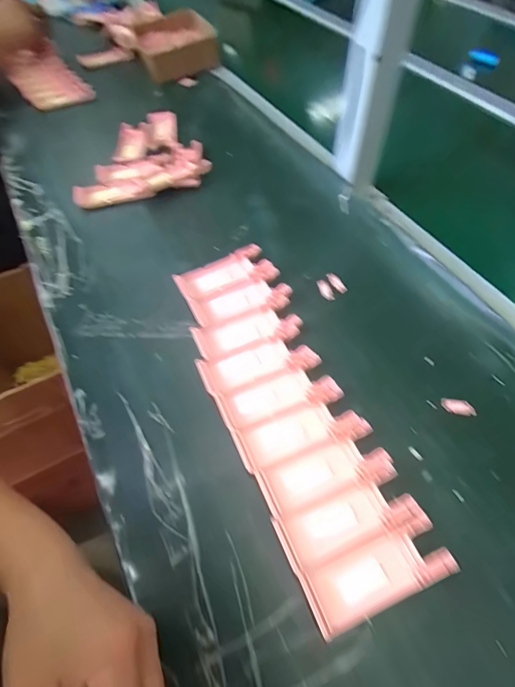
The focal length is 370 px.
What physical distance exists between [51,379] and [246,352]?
0.40m

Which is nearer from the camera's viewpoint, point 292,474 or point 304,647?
point 304,647

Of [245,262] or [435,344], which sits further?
[245,262]

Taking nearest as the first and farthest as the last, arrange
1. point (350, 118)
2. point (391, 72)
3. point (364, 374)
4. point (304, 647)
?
point (304, 647), point (364, 374), point (391, 72), point (350, 118)

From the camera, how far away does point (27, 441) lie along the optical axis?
648mm

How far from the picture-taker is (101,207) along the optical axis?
50.9 cm

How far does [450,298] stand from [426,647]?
0.992 ft

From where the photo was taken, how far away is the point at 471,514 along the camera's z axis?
283 mm

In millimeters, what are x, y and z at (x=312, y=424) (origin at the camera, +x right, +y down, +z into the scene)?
(48, 72, 324)

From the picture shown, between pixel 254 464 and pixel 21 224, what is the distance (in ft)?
1.48

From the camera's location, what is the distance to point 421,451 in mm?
313

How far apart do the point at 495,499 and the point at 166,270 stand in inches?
15.45

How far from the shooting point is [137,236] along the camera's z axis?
0.47 m

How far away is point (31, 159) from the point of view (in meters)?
0.57

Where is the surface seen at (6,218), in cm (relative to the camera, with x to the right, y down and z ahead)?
(-67.3, -33.5, 99.3)

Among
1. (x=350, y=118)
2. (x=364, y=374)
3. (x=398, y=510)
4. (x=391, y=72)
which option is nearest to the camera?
(x=398, y=510)

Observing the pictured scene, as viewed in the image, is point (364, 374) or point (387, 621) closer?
point (387, 621)

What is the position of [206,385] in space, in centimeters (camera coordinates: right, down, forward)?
(-4.8, 3.9, 34.2)

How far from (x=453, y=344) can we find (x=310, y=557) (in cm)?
23.9

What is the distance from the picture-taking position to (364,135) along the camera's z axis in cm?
43.8

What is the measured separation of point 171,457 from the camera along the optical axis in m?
0.32

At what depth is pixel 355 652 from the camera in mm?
242

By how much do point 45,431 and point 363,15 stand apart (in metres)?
0.74
